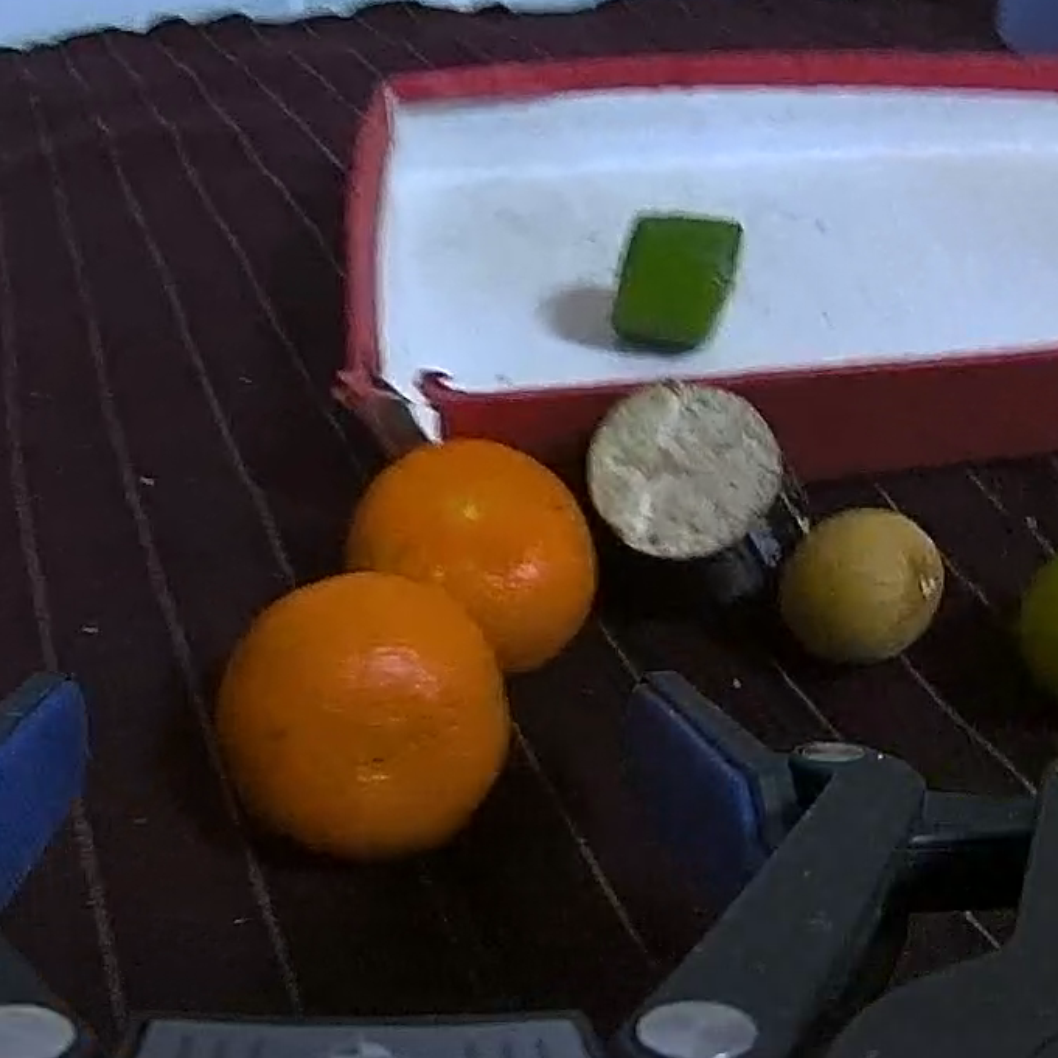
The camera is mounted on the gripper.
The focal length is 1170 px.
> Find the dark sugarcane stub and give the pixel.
(693, 493)
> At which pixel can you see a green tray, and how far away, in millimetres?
not in this picture
